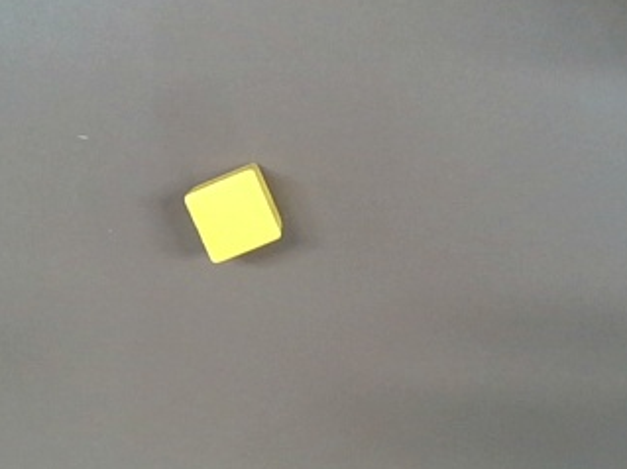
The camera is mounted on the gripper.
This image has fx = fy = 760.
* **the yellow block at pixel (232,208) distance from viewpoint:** 49 cm
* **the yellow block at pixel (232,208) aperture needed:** 5 cm
